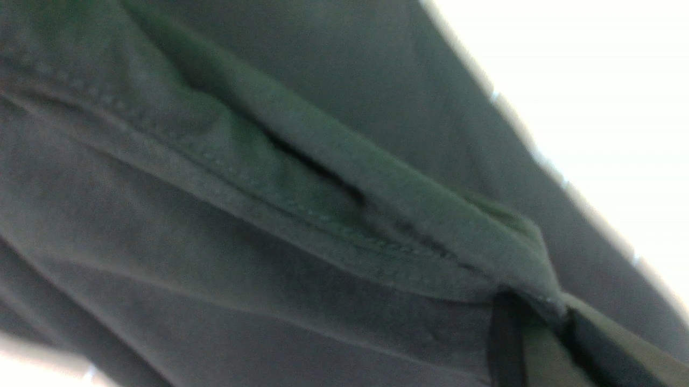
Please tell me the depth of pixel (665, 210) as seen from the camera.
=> ~8.6 inches.
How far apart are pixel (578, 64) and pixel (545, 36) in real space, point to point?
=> ~0.8 inches.
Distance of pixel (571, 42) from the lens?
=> ~8.4 inches.
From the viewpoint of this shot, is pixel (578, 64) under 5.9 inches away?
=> No.
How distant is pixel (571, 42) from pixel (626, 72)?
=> ~1.1 inches.
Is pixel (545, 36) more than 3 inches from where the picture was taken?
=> Yes.
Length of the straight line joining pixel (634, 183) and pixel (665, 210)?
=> ~0.8 inches.
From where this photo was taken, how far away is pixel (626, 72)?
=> ~8.5 inches.
